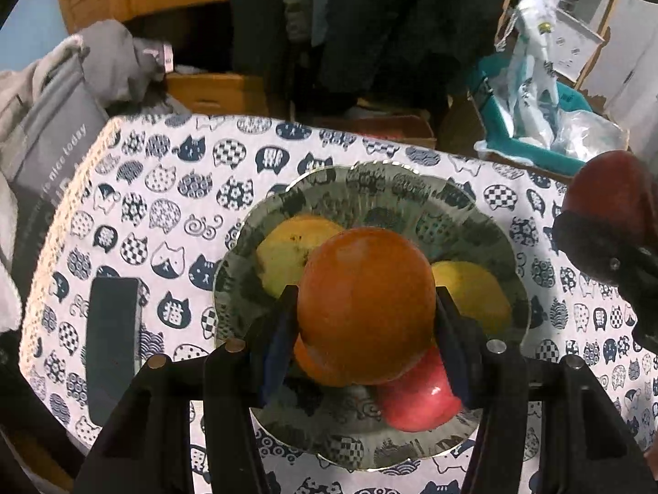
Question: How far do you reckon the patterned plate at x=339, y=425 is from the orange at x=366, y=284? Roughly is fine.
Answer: I get 18 centimetres.

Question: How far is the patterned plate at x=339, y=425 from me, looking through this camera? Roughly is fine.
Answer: I'd say 19 centimetres.

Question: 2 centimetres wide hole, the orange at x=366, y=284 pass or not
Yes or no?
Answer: No.

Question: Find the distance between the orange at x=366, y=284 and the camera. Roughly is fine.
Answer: Approximately 9 centimetres.

